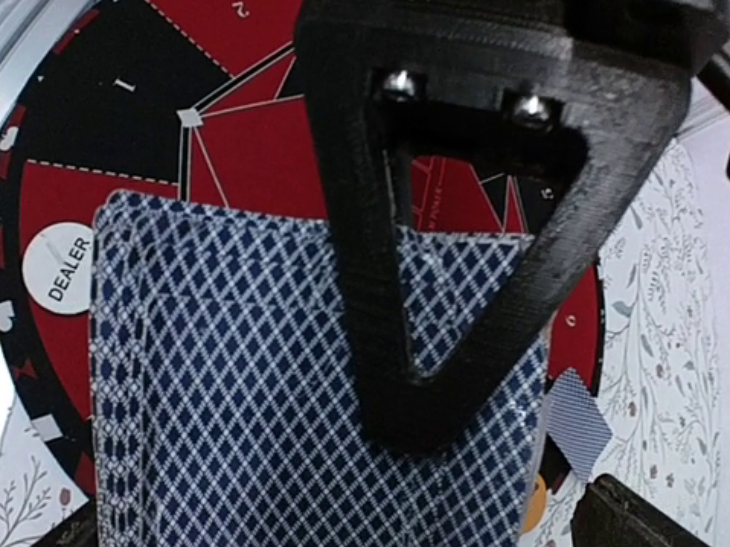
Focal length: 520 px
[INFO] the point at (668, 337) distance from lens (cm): 50.7
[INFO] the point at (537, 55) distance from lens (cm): 7.0
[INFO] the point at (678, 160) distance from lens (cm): 66.4
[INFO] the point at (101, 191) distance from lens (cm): 25.0
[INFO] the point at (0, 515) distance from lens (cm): 18.4
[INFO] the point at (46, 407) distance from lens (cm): 20.9
